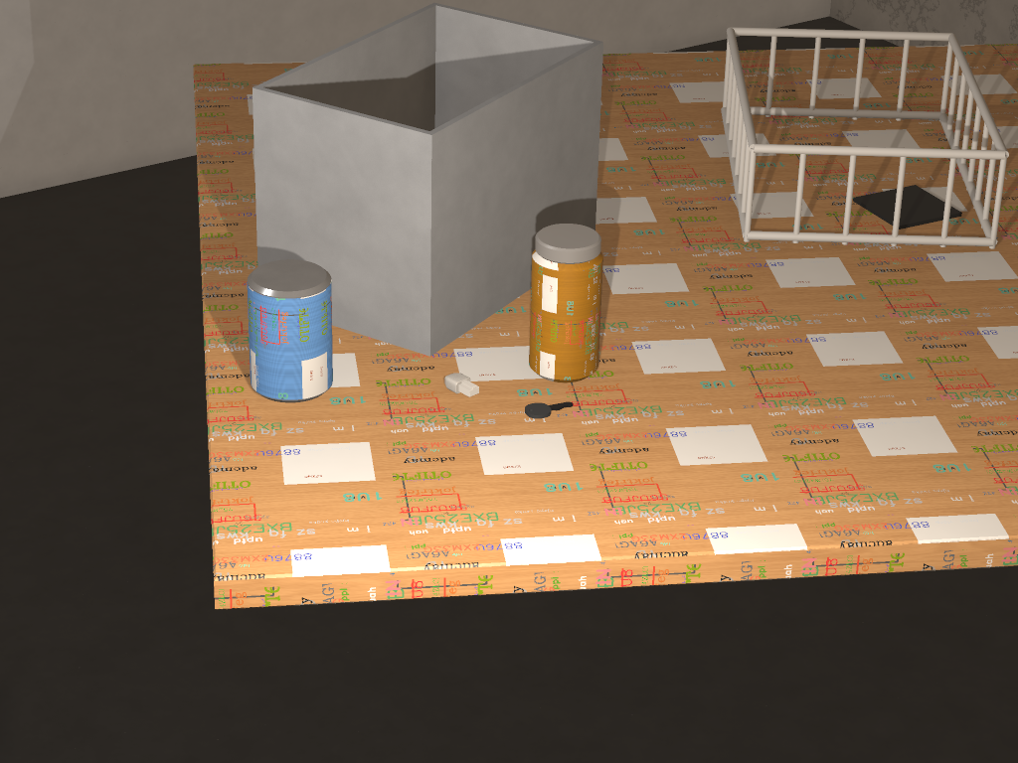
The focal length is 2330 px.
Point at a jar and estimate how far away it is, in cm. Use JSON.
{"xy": [566, 302], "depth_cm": 207.6}
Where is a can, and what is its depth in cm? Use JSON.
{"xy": [290, 330], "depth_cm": 203.8}
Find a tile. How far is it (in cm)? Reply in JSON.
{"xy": [912, 207], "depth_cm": 248.2}
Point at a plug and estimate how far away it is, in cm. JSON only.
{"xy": [460, 384], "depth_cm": 209.3}
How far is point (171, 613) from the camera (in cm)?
340.3
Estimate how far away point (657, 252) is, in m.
2.376
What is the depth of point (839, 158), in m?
2.610
